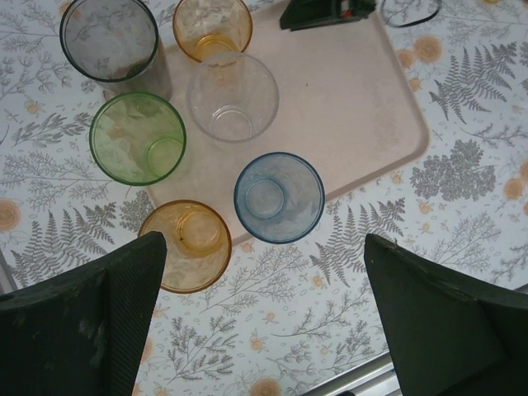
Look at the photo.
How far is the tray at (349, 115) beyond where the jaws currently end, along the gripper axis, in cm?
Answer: 29.3 centimetres.
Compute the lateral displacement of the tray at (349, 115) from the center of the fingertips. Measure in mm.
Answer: Right 117 millimetres.
